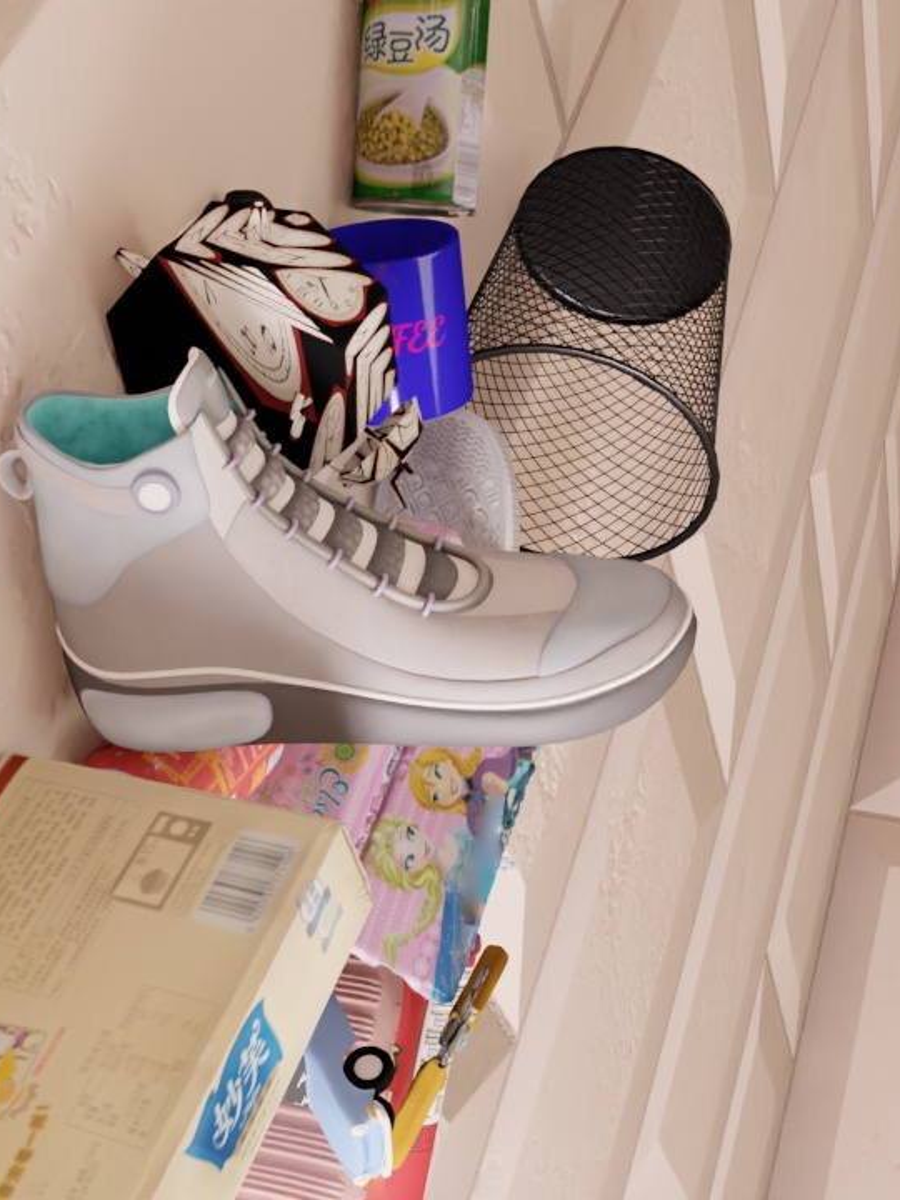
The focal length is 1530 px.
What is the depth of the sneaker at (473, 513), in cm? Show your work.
Edges: (405, 461), (524, 754)
Real span across the view ≈ 18.6 cm
Span in pixels = √((524 - 405)² + (754 - 461)²) = 316 px
Distance from the camera = focal length × real span / span in pixels = 1530 × 18.6 / 316 = 90.1 cm
